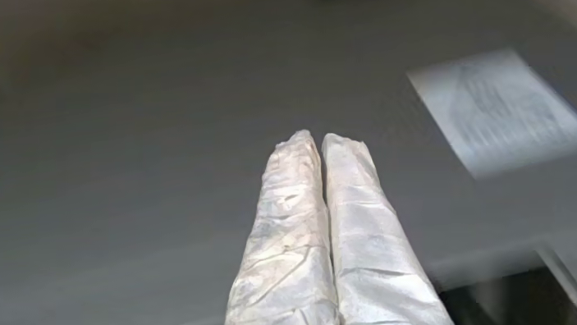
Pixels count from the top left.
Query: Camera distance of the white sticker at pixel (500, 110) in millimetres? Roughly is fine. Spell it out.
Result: two hundred eighty-five millimetres
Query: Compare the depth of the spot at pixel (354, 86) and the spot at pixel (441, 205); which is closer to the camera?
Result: the spot at pixel (441, 205)
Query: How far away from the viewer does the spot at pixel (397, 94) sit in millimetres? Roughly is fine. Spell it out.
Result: three hundred seventeen millimetres
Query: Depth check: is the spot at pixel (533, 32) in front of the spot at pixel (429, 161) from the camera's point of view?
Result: nope
